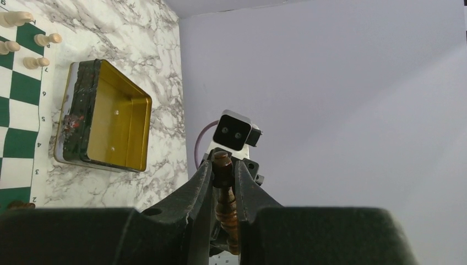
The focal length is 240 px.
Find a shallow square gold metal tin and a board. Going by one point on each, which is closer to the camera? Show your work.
Shallow square gold metal tin: pixel (102, 134), depth ≈ 45.0 cm
Board: pixel (25, 84), depth ≈ 31.4 cm
Compare the depths: 31.4 < 45.0
Answer: board
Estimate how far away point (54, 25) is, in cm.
36.3
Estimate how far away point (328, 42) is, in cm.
82.0
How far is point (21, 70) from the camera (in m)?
0.311
